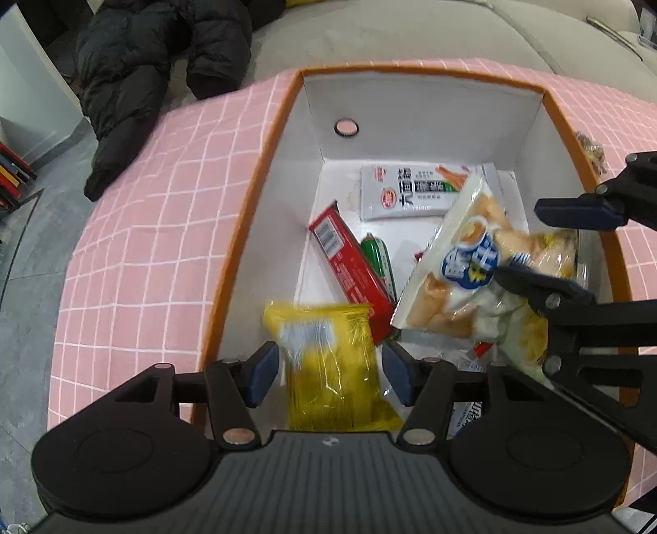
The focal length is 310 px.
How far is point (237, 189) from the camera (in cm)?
31.2
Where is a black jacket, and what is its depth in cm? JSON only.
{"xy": [156, 70], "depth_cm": 38.7}
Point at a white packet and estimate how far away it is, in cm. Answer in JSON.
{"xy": [411, 193], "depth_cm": 26.9}
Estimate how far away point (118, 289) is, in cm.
28.0
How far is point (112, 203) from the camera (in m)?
0.354
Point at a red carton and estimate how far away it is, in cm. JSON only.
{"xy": [349, 263], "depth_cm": 22.6}
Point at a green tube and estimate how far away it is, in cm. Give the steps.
Pixel: (378, 259)
Endpoints: (366, 235), (396, 289)
Size in pixels = sqrt((396 - 366)**2 + (289 - 235)**2) = 62 px
Physical size ~ 4.9 cm
Distance from the camera = focal length * physical size / size in pixels = 310 * 4.9 / 62 = 24.5 cm
